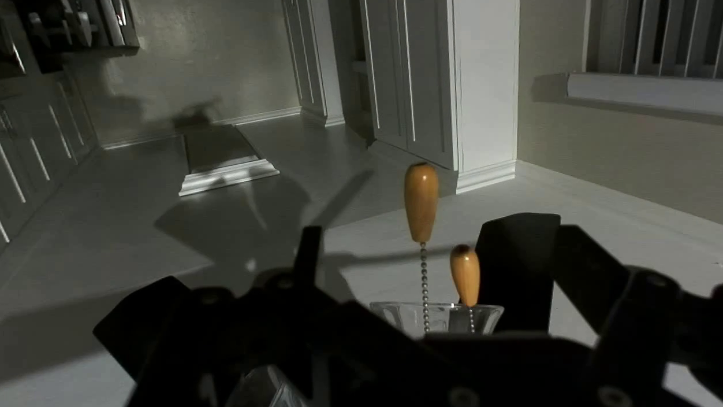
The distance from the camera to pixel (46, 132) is 2.3m.
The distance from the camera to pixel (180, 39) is 3.7m.
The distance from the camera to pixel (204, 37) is 3.7m.
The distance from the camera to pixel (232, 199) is 2.0m.
